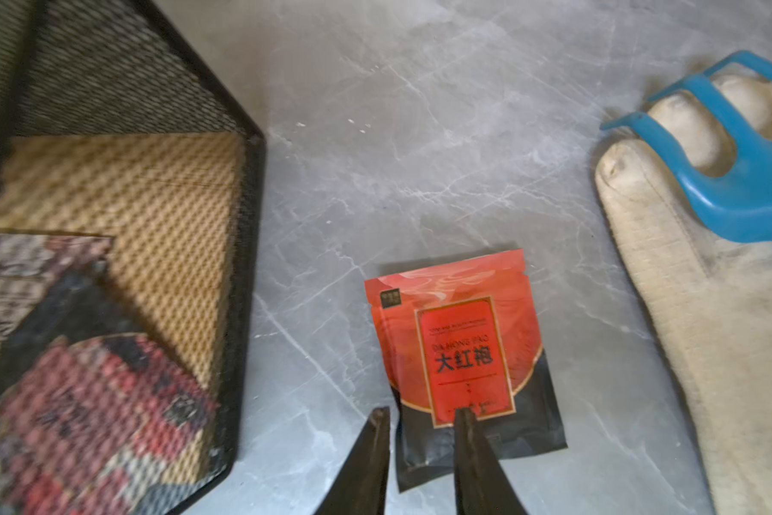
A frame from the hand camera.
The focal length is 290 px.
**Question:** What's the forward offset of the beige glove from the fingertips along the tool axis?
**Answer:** 0.048 m

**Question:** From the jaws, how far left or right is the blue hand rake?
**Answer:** Right: 0.152 m

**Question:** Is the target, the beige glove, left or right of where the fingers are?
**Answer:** Right

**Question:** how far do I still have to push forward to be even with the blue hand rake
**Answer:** 0.064 m

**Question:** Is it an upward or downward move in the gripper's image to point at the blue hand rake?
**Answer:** Up

